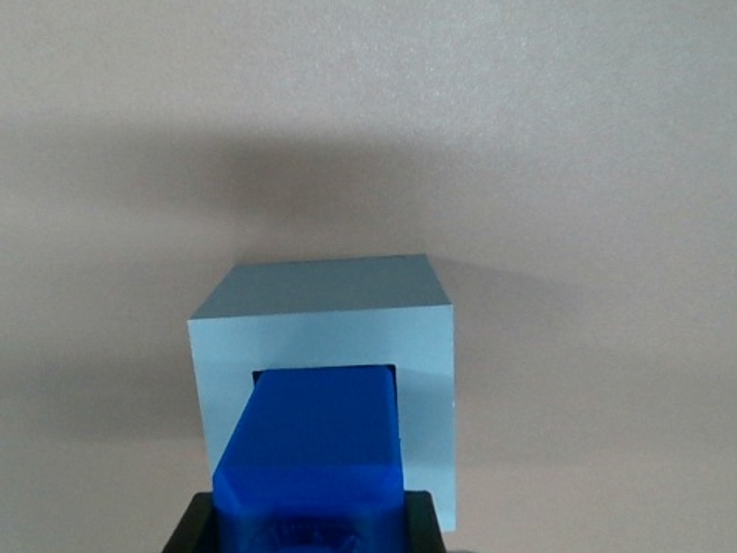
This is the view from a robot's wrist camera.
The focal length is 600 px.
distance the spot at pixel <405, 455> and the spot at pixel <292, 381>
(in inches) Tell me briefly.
Roughly 2.2 in in a straight line.

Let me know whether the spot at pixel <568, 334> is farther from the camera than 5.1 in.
Yep.

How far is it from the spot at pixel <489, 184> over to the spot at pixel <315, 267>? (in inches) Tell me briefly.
Approximately 3.4 in.

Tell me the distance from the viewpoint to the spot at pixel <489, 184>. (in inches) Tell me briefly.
10.7 in from the camera.

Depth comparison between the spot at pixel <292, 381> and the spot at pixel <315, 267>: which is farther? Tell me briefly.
The spot at pixel <315, 267>, it's more distant.

